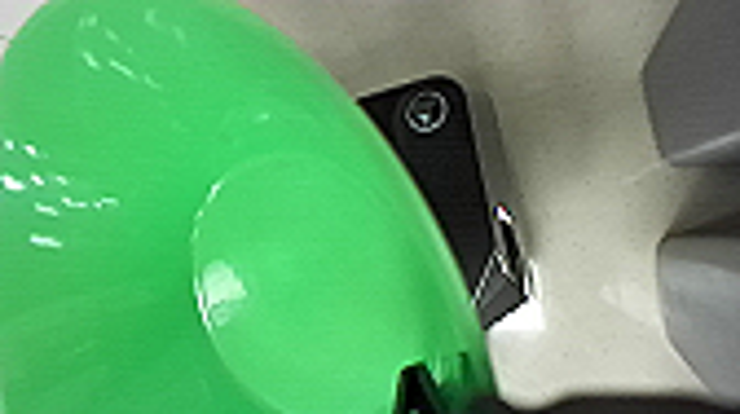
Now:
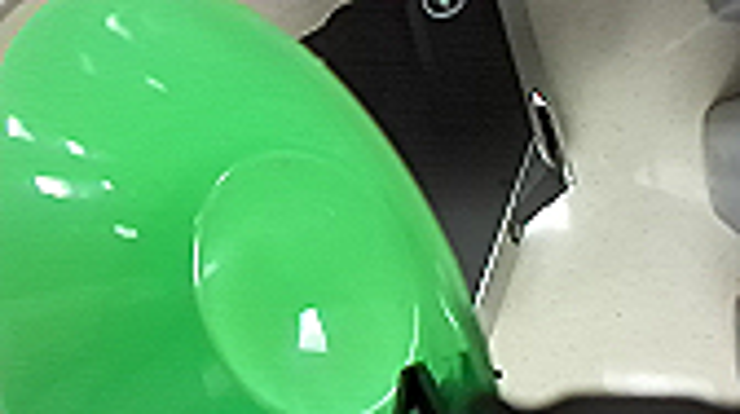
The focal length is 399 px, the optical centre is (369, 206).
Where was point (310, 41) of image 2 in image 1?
hidden
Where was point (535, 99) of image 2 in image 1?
[499, 213]
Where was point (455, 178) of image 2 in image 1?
hidden
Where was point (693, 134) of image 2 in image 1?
[648, 262]
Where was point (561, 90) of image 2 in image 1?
[528, 203]
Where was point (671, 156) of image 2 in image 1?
[628, 280]
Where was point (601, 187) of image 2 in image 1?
[563, 301]
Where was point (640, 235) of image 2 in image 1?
[600, 354]
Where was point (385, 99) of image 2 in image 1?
hidden
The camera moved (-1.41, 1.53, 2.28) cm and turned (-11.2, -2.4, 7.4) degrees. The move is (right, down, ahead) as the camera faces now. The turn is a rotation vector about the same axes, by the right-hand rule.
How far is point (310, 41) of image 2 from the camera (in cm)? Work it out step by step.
Match in image 1: hidden, so can't triangulate
Estimated depth ≈ 56.4 cm
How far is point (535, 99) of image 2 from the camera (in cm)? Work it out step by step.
Match in image 1: (499, 213)
Lens distortion: small
Without the rotation = (499, 213) rotated by (11.2, 2.4, -7.4) degrees = (515, 115)
Disparity in x = 515 - 535 = -20 px
Pixels from centre = 515 - 369 = 146 px
Depth = (focal length * move right - pixels from centre * move ahead) / disparity = (399 * (-1.41) - 146 * 2.28) / (-20) = (-562.59 - 332.88) / (-20) = -895.47 / (-20) = 44.8 cm
